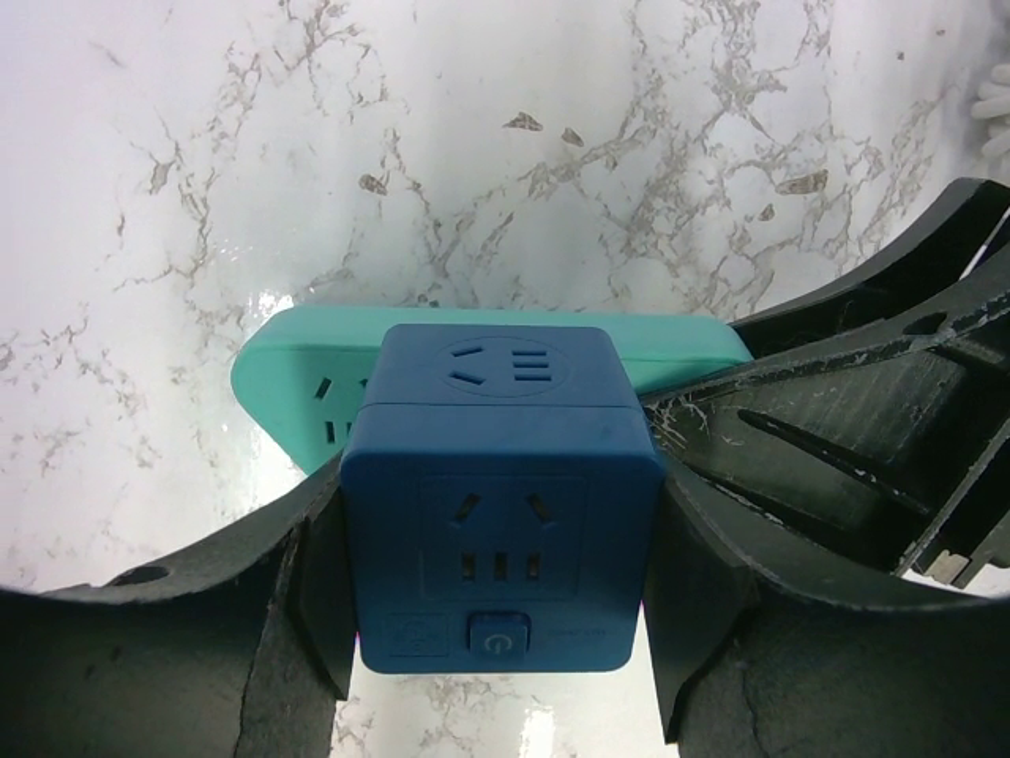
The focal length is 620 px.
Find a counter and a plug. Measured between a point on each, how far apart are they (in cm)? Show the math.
Counter: at (191, 191), depth ≈ 21.6 cm
Plug: at (502, 506), depth ≈ 11.3 cm
Offset in the image plane ≈ 14.3 cm
Depth offset = 21.6 − 11.3 = 10.3 cm
Total distance = √(offset in the image plane² + depth offset²) = √(14.3² + 10.3²) = 17.6 cm
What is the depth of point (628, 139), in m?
0.247
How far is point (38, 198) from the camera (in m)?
0.206
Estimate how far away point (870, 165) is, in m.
0.272
